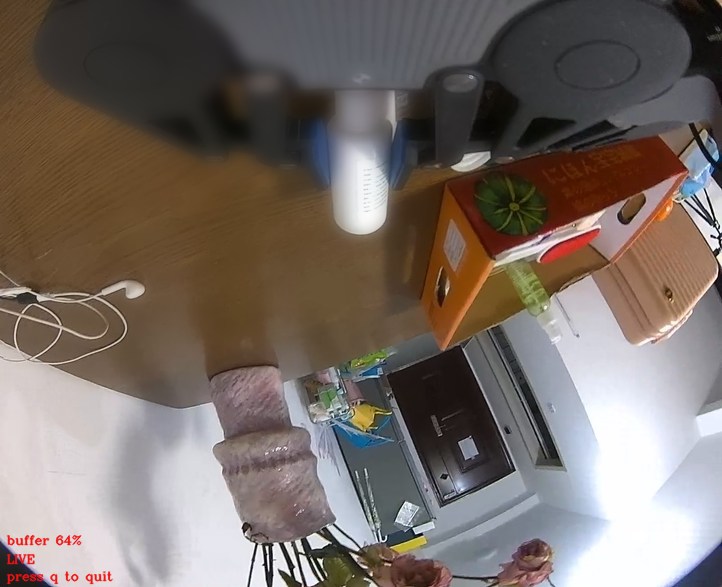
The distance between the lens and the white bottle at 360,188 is 0.13 m.
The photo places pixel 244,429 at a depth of 0.37 m.
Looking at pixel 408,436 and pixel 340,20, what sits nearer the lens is pixel 340,20.
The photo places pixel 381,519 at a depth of 2.22 m.
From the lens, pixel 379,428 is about 2.51 m away.
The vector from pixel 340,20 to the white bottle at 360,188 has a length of 0.09 m.
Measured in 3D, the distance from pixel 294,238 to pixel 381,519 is 2.97 m.
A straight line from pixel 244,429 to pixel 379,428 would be 2.46 m long.
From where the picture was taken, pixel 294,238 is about 0.23 m away.
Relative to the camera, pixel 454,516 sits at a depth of 3.41 m.
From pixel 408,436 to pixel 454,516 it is 1.39 m.
